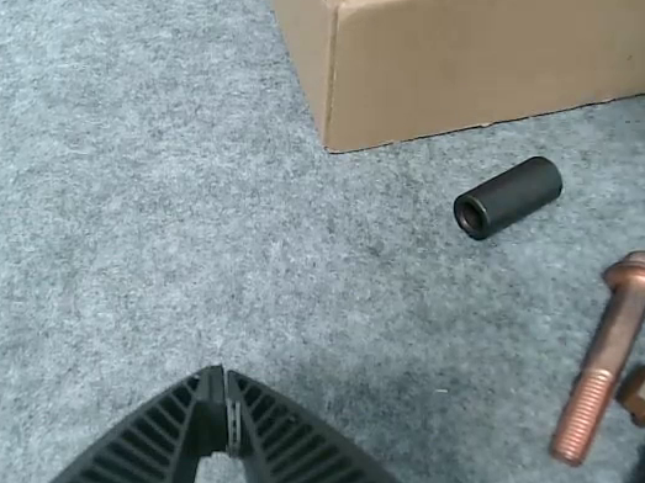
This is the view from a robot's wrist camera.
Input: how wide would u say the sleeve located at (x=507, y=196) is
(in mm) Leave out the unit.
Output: 17
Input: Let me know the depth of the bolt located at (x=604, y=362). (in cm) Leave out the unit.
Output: 17.1
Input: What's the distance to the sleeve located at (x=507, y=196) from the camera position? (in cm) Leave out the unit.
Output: 19.5
